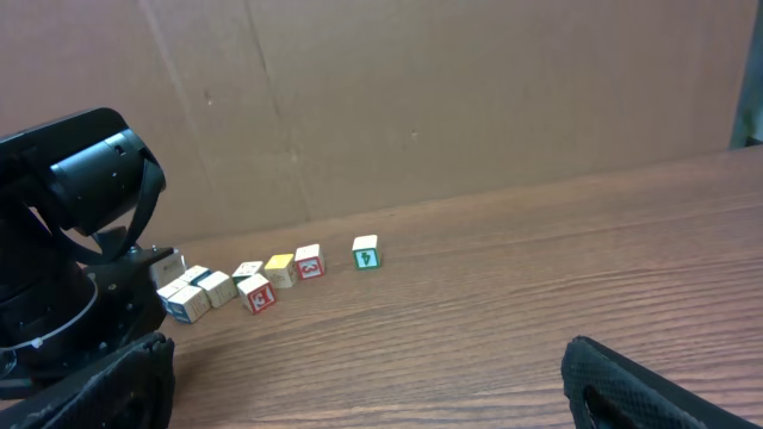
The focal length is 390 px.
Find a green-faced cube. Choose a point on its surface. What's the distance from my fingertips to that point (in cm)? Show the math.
Where the fingertips would meet: pixel (377, 355), depth ≈ 9.5 cm
Green-faced cube: pixel (366, 256), depth ≈ 47.5 cm
Ahead = object depth - fingertip depth = 47.5 - 9.5 = 38.0 cm
Right of the fingertips ≈ -1.4 cm
Down from the fingertips ≈ 1.9 cm
Straight-line distance = √(ahead² + right² + down²) = √(38.0² + (-1.4)² + 1.9²) = 38.1 cm
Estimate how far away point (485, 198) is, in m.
0.60
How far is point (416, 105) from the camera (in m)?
0.57
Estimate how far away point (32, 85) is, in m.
0.57
